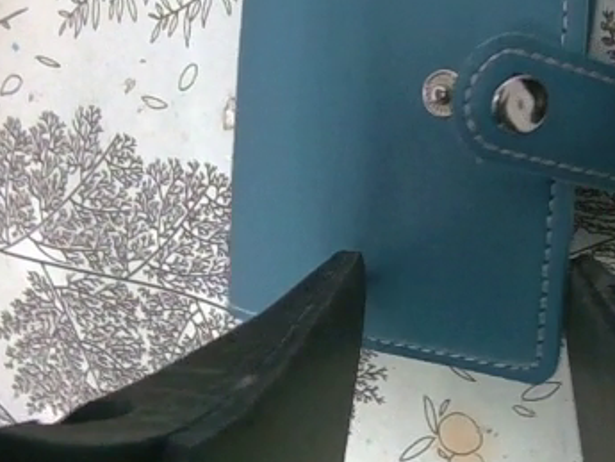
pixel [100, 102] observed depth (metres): 0.212
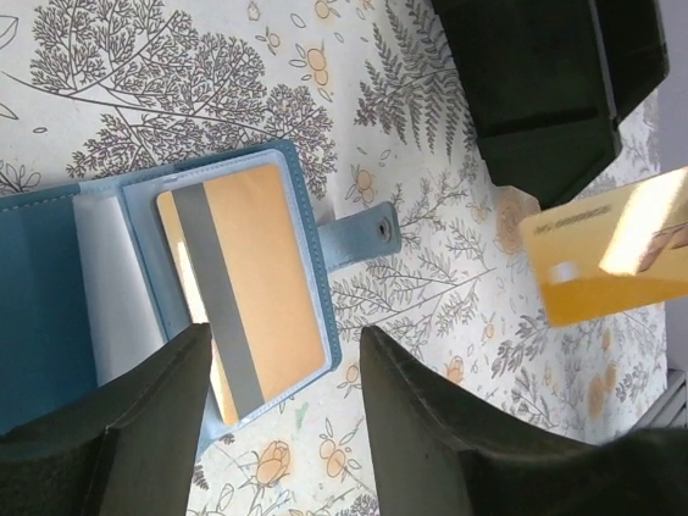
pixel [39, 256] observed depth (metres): 0.125
